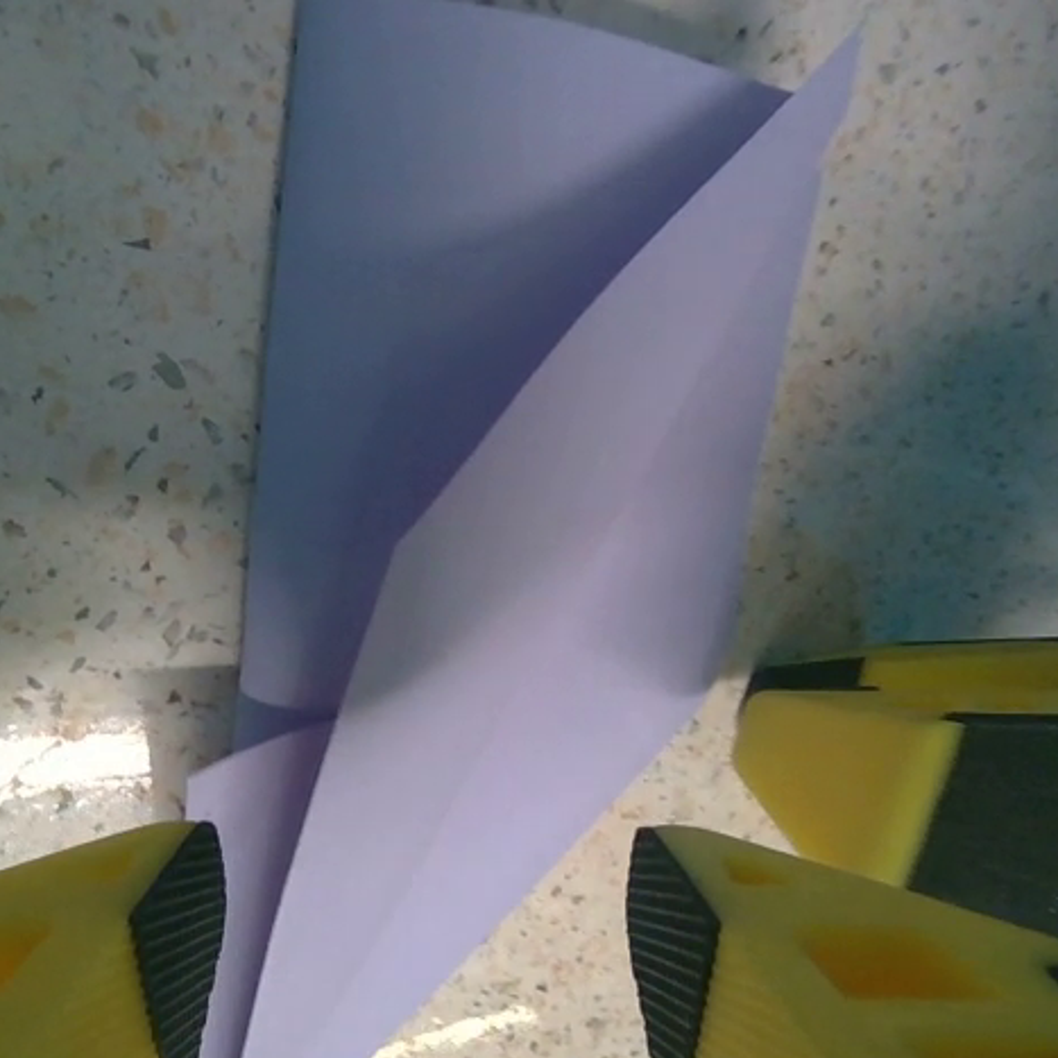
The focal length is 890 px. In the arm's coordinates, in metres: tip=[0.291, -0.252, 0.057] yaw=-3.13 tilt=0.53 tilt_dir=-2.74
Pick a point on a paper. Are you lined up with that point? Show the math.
Paper: at (529, 451)
Going straight down, the gripper lands at: (275, 694)
Error right in the picture: about 0.043 m
Error up in the picture: about 0.033 m
Picture right, in the arm's axes = (cos(yaw), sin(yaw)) = (cos(-3.13), sin(-3.13)) = (-1.000, -0.012)
Picture up, in the arm's axes = (-sin(yaw), cos(yaw)) = (0.012, -1.000)
Move = error right * picture right + error up * picture up = 0.043 * (-1.000, -0.012) + 0.033 * (0.012, -1.000) = (-0.043, -0.034) m
New position = tip + move = (0.291, -0.252) + (-0.043, -0.034) = (0.248, -0.286) m
Length of the move = sqrt((-0.043)^2 + (-0.034)^2) = 0.055 m
Lined up (within 0.02 m)? 0.055 >= 0.02, so no
